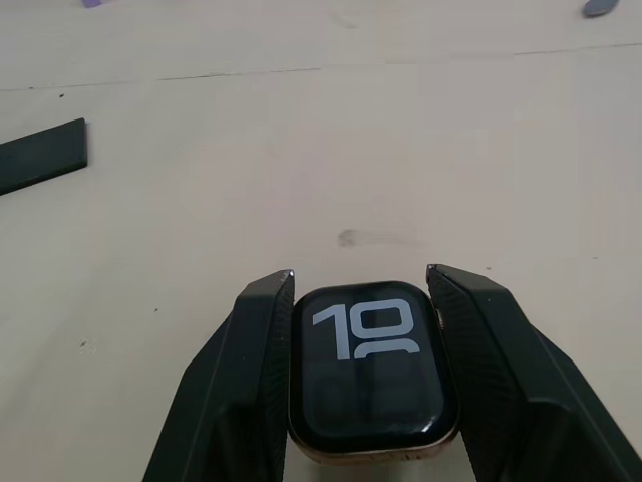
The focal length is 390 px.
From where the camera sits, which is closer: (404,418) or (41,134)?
(404,418)

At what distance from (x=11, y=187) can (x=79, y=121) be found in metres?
0.063

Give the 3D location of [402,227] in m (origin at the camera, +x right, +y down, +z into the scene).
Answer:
(0.029, -0.005, 0.139)

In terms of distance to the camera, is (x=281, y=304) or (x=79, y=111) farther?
(x=79, y=111)

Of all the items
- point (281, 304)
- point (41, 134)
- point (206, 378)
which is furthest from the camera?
point (41, 134)

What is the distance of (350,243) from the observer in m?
0.137

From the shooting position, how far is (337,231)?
0.467 feet

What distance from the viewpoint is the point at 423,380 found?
7.7cm

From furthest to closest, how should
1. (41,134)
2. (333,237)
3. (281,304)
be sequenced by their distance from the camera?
(41,134) → (333,237) → (281,304)

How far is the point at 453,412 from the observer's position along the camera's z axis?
0.074m

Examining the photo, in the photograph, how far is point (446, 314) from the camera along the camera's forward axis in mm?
90

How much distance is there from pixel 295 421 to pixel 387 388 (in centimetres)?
1.9

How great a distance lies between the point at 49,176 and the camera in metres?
0.197

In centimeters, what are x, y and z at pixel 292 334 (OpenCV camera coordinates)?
(-0.7, 2.2, 9.0)

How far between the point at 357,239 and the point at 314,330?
2.18 inches

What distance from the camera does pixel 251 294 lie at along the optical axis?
0.082 m

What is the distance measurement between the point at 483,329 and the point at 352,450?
0.033 metres

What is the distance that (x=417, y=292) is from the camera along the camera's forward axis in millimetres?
95

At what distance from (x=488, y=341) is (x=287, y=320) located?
42mm

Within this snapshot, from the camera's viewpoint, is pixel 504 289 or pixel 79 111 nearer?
pixel 504 289

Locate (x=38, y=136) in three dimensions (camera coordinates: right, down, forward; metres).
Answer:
(-0.169, -0.063, 0.228)

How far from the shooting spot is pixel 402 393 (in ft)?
0.249

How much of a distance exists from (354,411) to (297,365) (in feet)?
0.052
